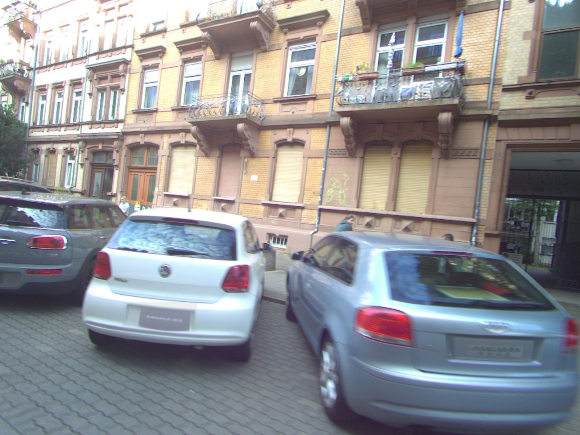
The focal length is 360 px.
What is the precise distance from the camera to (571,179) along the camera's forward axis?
522 inches

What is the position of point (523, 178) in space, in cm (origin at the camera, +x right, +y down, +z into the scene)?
(887, -140, 1407)

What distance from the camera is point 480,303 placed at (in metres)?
2.44

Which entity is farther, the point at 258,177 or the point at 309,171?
the point at 258,177

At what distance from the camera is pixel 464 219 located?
1004cm

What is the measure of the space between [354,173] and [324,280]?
28.5 feet

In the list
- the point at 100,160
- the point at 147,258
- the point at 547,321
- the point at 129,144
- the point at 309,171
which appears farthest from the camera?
the point at 100,160

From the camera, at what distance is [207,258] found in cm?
318

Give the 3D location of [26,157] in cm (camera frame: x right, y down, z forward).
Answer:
(-1701, -373, 2242)

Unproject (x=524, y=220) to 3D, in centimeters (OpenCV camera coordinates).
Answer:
(2123, 28, 3342)

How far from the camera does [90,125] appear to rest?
19.0 m

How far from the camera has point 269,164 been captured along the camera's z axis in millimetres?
13473

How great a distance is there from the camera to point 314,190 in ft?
41.2

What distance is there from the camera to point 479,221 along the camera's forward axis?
10.0m

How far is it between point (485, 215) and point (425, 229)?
5.13ft

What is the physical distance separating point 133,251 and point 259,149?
10966 mm

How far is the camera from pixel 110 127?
59.6 feet

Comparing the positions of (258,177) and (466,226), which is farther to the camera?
(258,177)

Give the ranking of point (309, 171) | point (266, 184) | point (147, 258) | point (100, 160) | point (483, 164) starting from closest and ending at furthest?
1. point (147, 258)
2. point (483, 164)
3. point (309, 171)
4. point (266, 184)
5. point (100, 160)

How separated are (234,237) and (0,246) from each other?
9.58ft

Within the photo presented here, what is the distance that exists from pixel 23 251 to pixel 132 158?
15.0 meters

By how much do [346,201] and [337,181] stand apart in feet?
2.39

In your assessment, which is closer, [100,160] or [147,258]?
[147,258]
